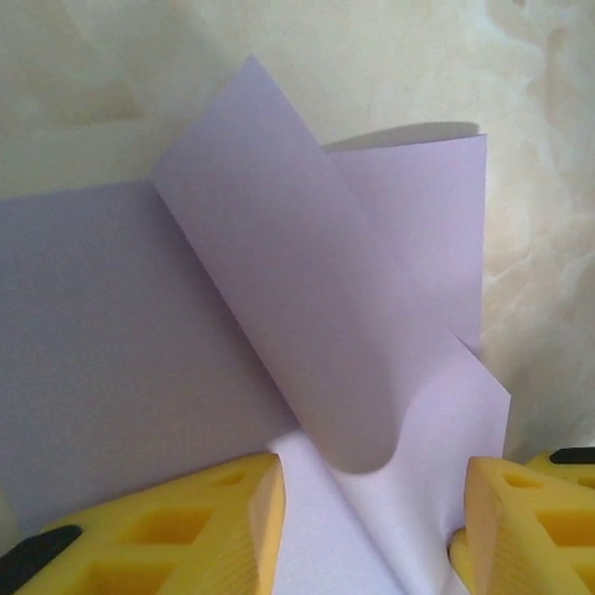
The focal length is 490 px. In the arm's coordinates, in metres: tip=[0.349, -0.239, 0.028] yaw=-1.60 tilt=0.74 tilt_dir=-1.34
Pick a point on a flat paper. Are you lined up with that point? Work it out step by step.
Flat paper: pixel (93, 360)
Where the gripper would land if lowered straight down: (341, 456)
Error right in the picture ≈ -0.041 m
Error up in the picture ≈ 0.031 m
Picture right, in the arm's axes = (cos(yaw), sin(yaw)) = (cos(-1.60), sin(-1.60)) = (-0.029, -1.000)
Picture up, in the arm's axes = (-sin(yaw), cos(yaw)) = (1.000, -0.029)
Move = error right · picture right + error up · picture up = -0.041 · (-0.029, -1.000) + 0.031 · (1.000, -0.029) = (0.032, 0.040) m
Target = tip + move = (0.349, -0.239) + (0.032, 0.040) = (0.381, -0.199) m
Length of the move = √(0.032² + 0.040²) = 0.051 m
Lined up (within 0.02 m)? 0.051 ≥ 0.02, so no
